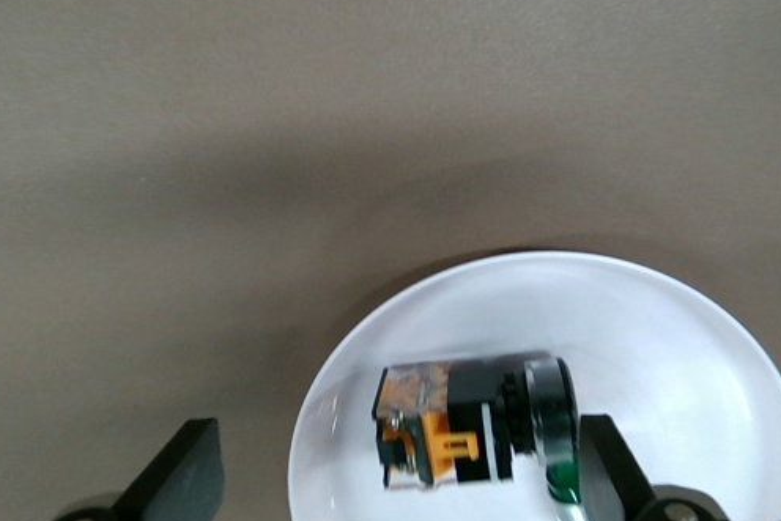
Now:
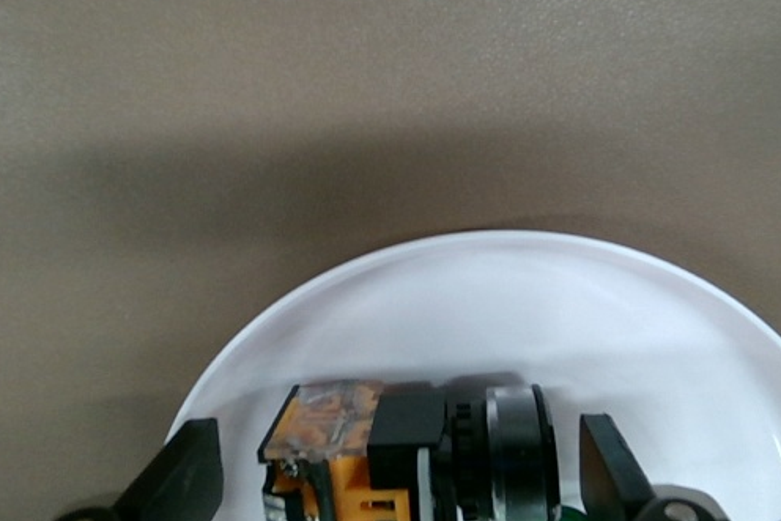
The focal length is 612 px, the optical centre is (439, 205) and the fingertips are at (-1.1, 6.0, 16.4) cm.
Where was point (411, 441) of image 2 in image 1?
[476, 399]
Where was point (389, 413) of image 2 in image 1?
[458, 382]
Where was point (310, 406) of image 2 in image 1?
[399, 382]
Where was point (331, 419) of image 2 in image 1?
[416, 389]
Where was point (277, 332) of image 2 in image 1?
[372, 331]
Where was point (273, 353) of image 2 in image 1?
[367, 347]
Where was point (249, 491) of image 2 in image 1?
[356, 445]
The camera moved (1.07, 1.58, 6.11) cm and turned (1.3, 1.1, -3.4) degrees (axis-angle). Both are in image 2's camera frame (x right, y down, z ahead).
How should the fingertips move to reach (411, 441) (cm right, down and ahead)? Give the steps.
In image 1: (476, 399)
Lens distortion: small
With the camera's turn undone = (476, 399) rotated by (-1.3, -1.1, 3.4) degrees = (452, 416)
Shift in x = 452 − 411 = 41 px
Pixels from centre = 452 − 439 = 13 px
Depth = (focal length × move right − pixels from centre × move ahead) / shift = (612 × 1.07 − 13 × 6.11) / 41 = (654.84 − 79.43) / 41 = 575.41 / 41 = 14.0 cm
Right of the camera = (x − centre x) × depth / focal length = (411 − 439) × 14.0 / 612 = -0.6 cm
Down from the camera = (y − centre y) × depth / focal length = (441 − 205) × 14.0 / 612 = 5.4 cm
From the fingertips = (right, down, depth) − fingertips = (-0.6, 5.4, 14.0) − (-1.1, 6.0, 16.4) = (0.5, -0.6, -2.4) cm
Between the fingers? yes
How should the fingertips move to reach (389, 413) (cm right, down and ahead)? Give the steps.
In image 1: (458, 382)
Lens distortion: small
With the camera's turn undone = (458, 382) rotated by (-1.3, -1.1, 3.4) degrees = (435, 398)
Shift in x = 435 − 389 = 46 px
Pixels from centre = 435 − 439 = -4 px
Depth = (focal length × move right − pixels from centre × move ahead) / shift = (612 × 1.07 − (-4) × 6.11) / 46 = (654.84 − (-24.44)) / 46 = 679.28 / 46 = 14.8 cm
Right of the camera = (x − centre x) × depth / focal length = (389 − 439) × 14.8 / 612 = -1.2 cm
Down from the camera = (y − centre y) × depth / focal length = (413 − 205) × 14.8 / 612 = 5.0 cm
From the fingertips = (right, down, depth) − fingertips = (-1.2, 5.0, 14.8) − (-1.1, 6.0, 16.4) = (-0.1, -1.0, -1.6) cm
Between the fingers? maybe
